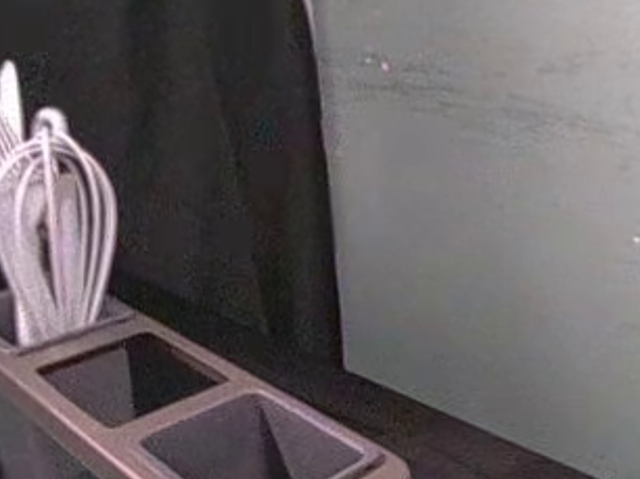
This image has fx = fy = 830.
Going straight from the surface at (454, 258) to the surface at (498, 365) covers 132 millimeters.
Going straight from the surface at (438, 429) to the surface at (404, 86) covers 484 millimeters.
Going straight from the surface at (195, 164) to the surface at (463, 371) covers 409 millimeters.
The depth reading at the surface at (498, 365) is 928 millimeters.
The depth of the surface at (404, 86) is 919 millimeters.
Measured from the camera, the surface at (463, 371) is 974 millimeters away.
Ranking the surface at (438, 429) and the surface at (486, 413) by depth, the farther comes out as the surface at (486, 413).
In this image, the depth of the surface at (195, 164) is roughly 1033 millimeters.
